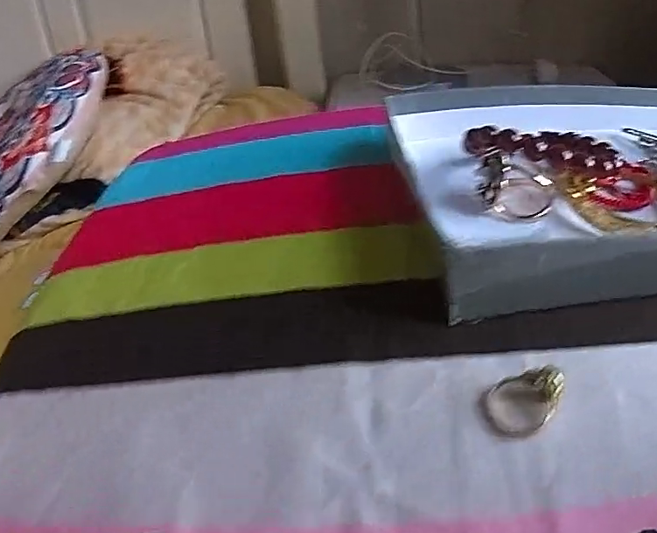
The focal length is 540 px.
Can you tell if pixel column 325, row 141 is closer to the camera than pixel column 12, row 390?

No

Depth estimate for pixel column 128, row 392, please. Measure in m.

0.194 meters

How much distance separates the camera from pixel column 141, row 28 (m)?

0.931 meters

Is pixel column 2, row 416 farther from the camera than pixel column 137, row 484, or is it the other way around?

Pixel column 2, row 416

